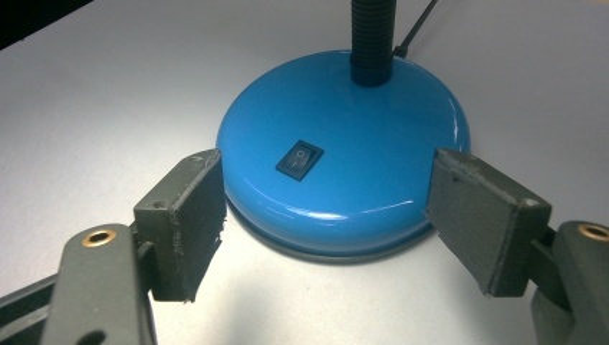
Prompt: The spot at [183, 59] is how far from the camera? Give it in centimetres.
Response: 26.7 cm from the camera.

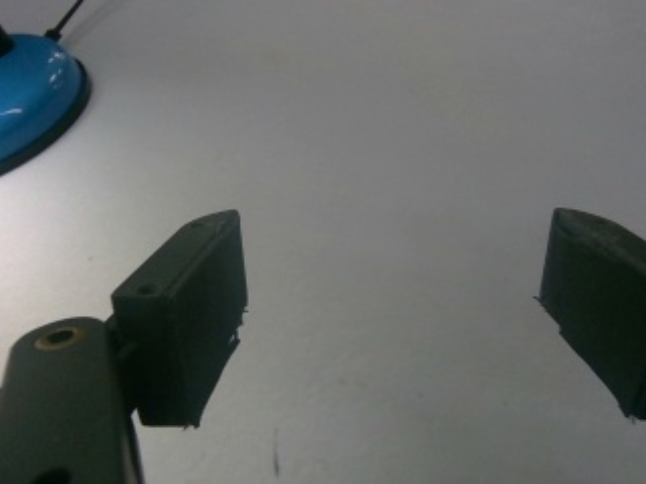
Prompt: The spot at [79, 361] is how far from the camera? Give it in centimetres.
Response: 6.4 cm from the camera.

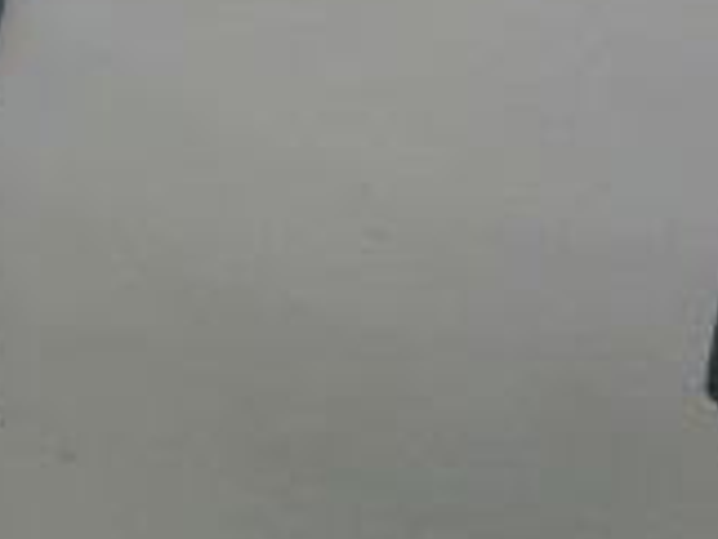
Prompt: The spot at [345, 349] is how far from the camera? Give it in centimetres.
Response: 18.6 cm from the camera.

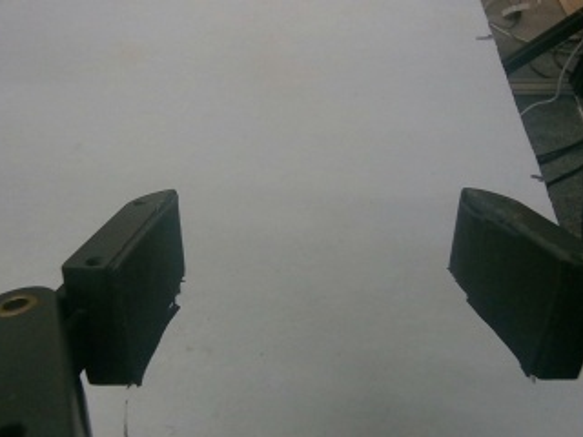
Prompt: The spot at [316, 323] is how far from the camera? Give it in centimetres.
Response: 15.1 cm from the camera.

